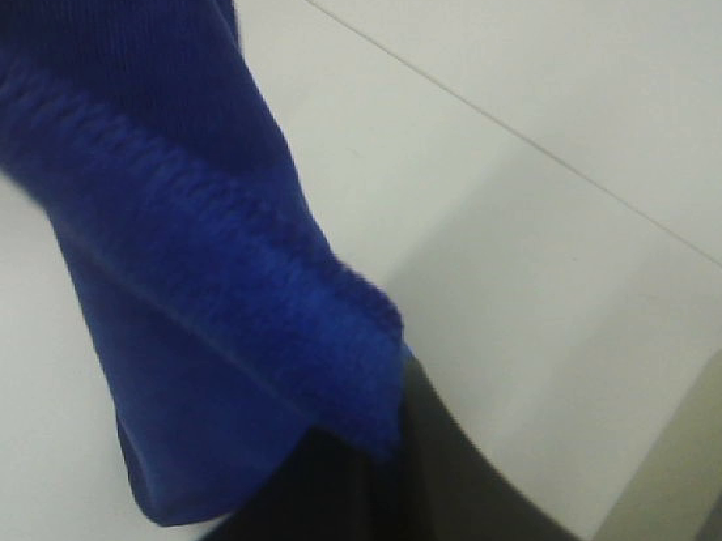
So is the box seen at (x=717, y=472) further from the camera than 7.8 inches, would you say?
yes
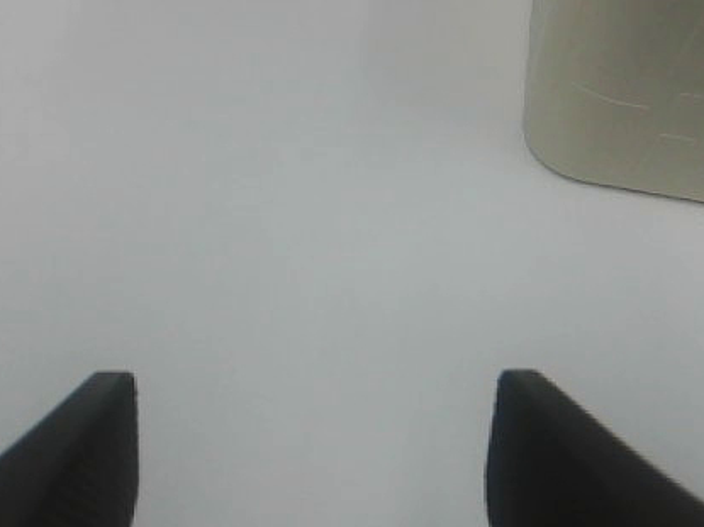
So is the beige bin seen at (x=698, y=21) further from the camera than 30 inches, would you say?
no
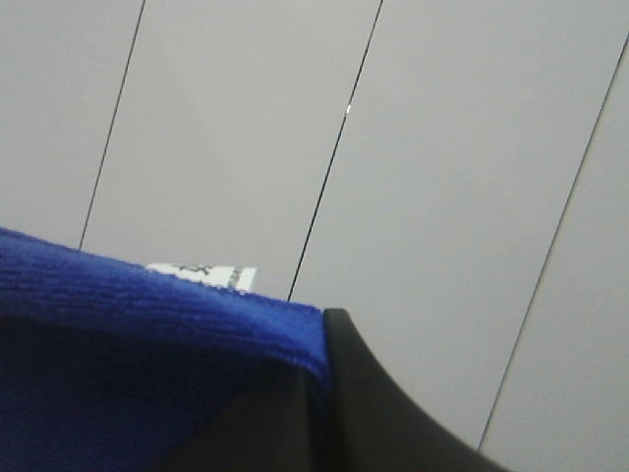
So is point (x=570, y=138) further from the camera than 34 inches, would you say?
no
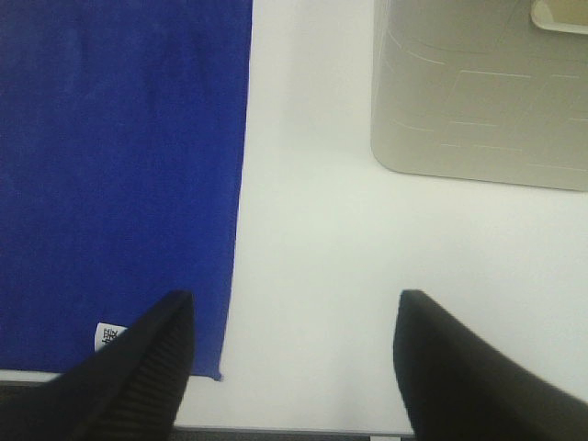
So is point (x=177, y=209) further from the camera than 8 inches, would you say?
yes
